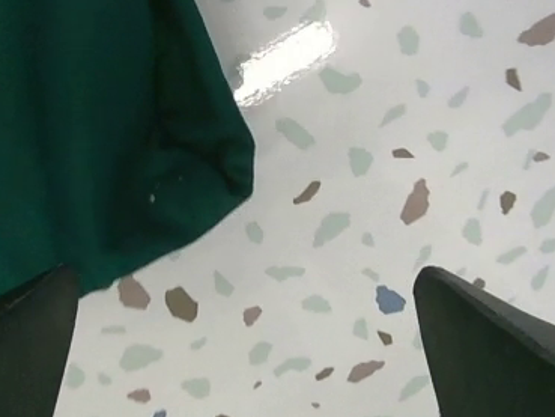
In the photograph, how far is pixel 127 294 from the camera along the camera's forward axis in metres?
0.254

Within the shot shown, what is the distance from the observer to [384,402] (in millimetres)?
327

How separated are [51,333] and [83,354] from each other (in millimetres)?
142

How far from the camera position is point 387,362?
0.314 metres

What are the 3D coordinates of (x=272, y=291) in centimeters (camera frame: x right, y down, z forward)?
(-0.2, 3.8, 27.5)

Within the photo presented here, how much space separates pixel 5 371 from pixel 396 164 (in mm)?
195

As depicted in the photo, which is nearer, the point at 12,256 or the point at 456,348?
the point at 456,348

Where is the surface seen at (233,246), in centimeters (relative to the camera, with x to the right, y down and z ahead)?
(-1.9, 1.6, 25.8)

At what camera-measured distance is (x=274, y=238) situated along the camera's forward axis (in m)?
0.262

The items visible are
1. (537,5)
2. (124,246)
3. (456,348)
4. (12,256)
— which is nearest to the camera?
(456,348)

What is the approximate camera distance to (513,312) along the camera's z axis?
0.111 metres

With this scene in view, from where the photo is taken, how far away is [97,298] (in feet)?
0.823

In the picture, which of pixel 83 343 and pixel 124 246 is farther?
pixel 83 343

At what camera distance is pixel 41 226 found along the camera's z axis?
225 millimetres

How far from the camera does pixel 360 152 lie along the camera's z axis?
0.839 feet

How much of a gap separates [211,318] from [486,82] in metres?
0.160

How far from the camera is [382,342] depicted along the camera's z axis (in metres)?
0.307

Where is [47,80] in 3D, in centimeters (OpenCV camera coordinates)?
(-7.7, -4.3, 19.4)

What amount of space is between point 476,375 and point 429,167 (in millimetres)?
165

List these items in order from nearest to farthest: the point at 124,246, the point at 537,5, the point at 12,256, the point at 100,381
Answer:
the point at 124,246 → the point at 12,256 → the point at 537,5 → the point at 100,381

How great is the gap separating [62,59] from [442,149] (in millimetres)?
164

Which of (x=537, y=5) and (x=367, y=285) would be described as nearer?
(x=537, y=5)
